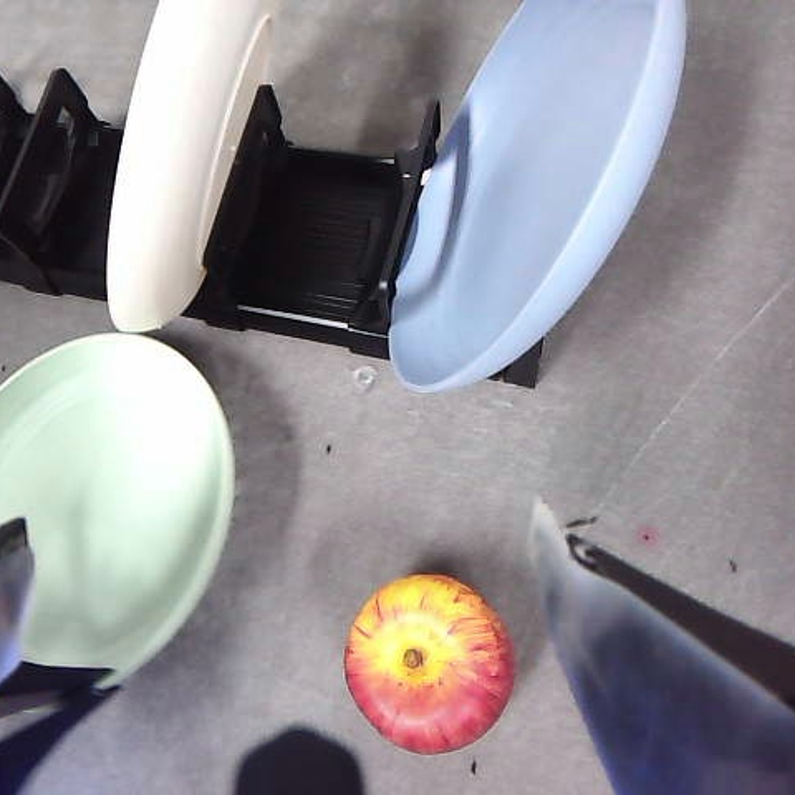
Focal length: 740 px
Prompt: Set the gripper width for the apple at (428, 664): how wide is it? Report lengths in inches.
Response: 2.6

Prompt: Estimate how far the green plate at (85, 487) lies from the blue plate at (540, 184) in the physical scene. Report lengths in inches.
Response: 11.3

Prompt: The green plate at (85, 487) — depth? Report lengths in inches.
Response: 16.9

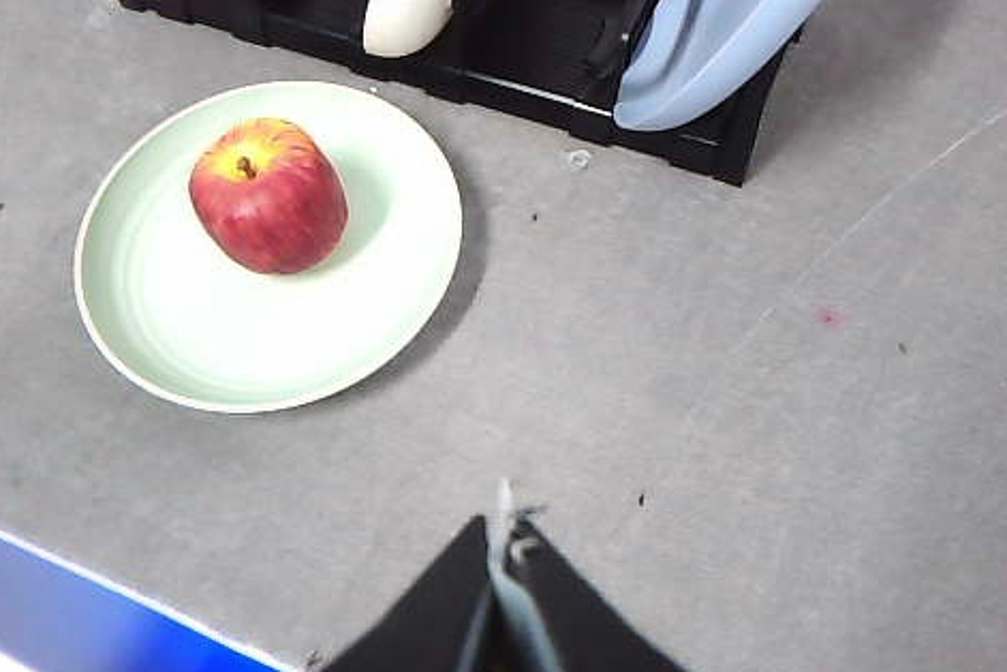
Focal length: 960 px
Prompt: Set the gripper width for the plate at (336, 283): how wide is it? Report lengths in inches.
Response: 7.9

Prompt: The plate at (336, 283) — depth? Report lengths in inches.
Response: 19.8

